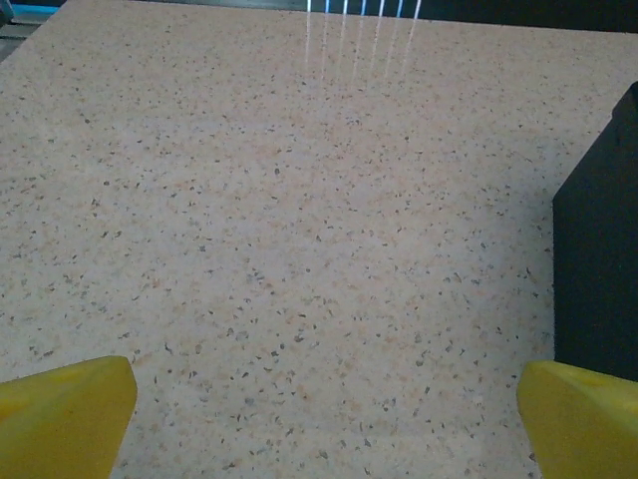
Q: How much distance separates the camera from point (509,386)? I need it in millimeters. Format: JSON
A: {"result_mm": 163}
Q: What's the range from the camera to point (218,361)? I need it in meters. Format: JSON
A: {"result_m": 0.163}
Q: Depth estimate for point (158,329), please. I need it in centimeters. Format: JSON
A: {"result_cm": 17.0}
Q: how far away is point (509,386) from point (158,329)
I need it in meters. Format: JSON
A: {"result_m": 0.154}
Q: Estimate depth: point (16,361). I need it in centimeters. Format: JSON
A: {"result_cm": 15.8}
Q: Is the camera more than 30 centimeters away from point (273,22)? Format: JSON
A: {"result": true}
